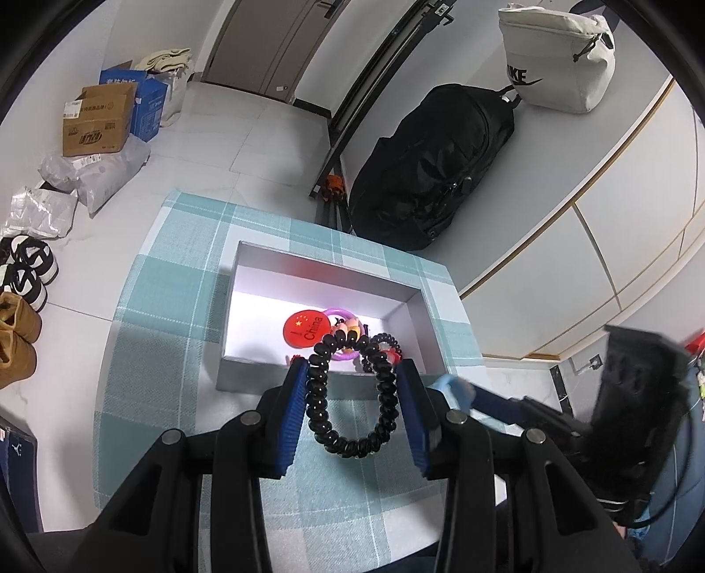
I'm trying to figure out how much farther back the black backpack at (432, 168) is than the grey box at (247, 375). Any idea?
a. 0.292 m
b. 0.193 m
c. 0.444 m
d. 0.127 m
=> a
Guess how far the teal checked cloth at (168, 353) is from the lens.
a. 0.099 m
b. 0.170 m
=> b
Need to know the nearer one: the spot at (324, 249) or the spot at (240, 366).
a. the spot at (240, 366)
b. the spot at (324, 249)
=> a
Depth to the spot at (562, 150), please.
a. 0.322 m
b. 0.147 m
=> a
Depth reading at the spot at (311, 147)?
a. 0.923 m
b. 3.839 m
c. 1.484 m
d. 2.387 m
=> c
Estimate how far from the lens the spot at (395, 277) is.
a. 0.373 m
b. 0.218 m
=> a
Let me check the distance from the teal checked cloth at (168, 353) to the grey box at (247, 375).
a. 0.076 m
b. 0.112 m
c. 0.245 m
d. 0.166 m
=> a
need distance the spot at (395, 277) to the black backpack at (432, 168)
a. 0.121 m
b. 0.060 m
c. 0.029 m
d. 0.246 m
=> d
